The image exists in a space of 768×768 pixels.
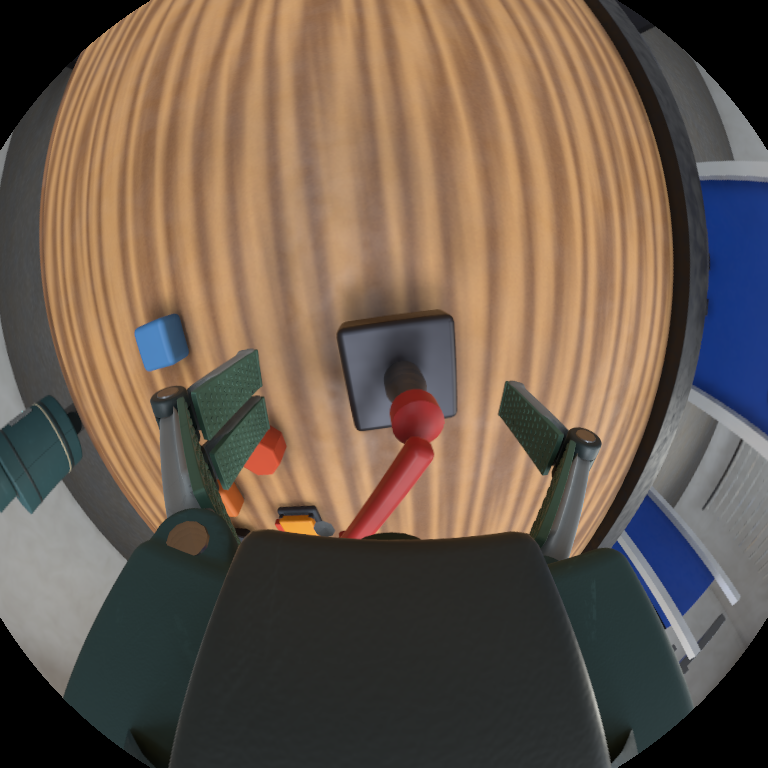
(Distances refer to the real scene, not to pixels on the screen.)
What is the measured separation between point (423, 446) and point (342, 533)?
0.13m

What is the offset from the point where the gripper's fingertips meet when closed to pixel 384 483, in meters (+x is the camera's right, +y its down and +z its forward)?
(0.001, 0.057, -0.009)

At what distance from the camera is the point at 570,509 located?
75mm

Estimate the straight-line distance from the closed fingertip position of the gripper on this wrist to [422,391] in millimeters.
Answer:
29

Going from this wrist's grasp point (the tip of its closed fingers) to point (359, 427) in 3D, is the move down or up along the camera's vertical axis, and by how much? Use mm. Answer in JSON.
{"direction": "down", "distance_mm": 37}

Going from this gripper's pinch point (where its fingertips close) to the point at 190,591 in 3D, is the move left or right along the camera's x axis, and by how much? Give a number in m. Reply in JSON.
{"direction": "left", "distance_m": 0.032}

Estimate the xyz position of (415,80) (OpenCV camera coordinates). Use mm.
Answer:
(38, -362, 173)

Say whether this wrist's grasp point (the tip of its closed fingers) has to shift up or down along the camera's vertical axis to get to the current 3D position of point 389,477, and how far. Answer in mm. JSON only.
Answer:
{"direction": "down", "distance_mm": 52}

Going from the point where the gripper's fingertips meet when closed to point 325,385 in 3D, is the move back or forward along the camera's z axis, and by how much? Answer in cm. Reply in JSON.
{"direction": "forward", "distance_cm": 14.7}

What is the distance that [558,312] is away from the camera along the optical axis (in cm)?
30.3

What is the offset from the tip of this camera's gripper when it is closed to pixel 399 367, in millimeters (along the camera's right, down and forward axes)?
(14, -21, 56)

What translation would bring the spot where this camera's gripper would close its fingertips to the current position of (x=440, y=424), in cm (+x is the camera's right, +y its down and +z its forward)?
(3.9, 2.0, 0.2)

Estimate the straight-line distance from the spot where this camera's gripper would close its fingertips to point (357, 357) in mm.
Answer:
77

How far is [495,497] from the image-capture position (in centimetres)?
42.9

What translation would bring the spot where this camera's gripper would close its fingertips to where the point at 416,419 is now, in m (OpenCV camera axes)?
(0.022, 0.016, -0.003)

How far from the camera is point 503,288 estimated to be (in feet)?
0.94

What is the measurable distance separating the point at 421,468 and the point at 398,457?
0.053ft

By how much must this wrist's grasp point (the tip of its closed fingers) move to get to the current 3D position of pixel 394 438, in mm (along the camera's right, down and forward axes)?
(15, 66, 184)

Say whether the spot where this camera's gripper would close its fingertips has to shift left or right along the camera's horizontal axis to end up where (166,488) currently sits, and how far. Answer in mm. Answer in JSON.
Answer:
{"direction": "left", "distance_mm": 63}

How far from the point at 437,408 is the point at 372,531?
0.10m
